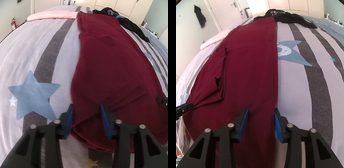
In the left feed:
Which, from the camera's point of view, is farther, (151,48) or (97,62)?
(151,48)

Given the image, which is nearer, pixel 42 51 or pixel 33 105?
pixel 33 105

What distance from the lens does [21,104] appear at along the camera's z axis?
97 mm

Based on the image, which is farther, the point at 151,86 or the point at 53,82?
the point at 151,86

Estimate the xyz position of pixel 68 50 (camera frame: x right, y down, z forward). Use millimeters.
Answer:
(-35, -76, 172)

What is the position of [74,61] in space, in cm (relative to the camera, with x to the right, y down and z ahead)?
(-1.9, -4.3, 15.6)

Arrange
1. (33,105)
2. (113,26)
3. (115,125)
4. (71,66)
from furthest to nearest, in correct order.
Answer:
(113,26)
(71,66)
(33,105)
(115,125)

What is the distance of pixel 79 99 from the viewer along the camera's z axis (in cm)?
11.8

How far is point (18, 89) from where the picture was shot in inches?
4.23

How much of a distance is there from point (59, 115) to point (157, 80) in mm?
275

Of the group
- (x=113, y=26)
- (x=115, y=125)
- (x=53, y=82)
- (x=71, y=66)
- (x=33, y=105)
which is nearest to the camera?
(x=115, y=125)

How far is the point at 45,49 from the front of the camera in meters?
0.165

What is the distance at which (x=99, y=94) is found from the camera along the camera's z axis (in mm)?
126

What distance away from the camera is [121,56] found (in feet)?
0.588

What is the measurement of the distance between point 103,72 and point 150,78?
15.6cm

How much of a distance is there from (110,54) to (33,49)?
0.186 metres

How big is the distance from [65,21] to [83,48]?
0.250 meters

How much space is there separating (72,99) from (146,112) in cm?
14.8

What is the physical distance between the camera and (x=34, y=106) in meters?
0.101

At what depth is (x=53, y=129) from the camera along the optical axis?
0.207 ft

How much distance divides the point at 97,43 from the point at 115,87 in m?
0.118

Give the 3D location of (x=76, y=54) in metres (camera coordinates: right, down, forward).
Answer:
(-0.016, -0.064, 0.168)

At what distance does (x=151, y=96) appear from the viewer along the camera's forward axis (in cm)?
14.6
